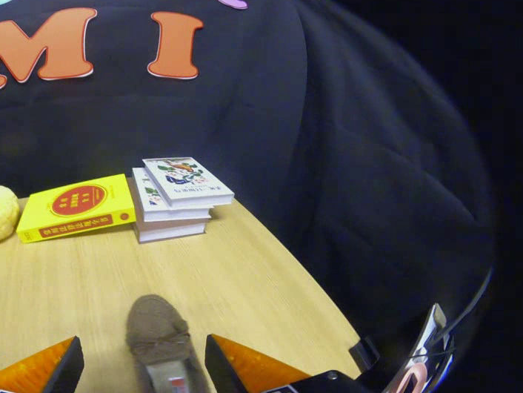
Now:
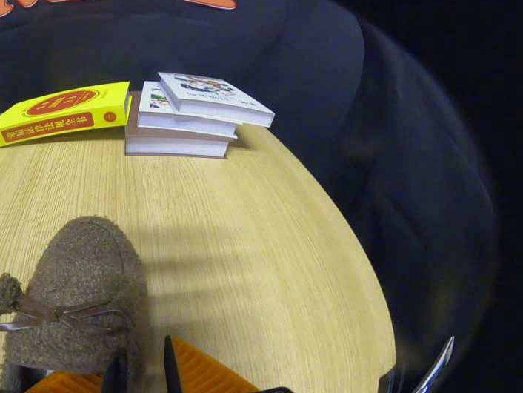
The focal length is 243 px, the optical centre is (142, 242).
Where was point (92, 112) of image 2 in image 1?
[112, 214]
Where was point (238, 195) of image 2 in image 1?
[220, 262]
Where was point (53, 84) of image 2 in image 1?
[56, 174]
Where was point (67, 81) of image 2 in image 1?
[66, 168]
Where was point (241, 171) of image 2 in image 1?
[216, 241]
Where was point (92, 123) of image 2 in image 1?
[111, 222]
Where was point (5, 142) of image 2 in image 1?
[42, 237]
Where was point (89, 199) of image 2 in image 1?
[128, 281]
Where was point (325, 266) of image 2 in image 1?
[282, 295]
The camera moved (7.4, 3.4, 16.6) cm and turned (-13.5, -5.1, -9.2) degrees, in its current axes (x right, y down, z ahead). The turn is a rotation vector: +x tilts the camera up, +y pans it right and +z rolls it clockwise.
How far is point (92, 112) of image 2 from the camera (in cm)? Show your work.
In image 1: (112, 214)
Lens distortion: too large to triangulate
Depth by eye ≈ 31.9 cm
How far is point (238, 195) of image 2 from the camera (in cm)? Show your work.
In image 1: (220, 262)
Lens distortion: too large to triangulate
Depth by eye ≈ 29.2 cm
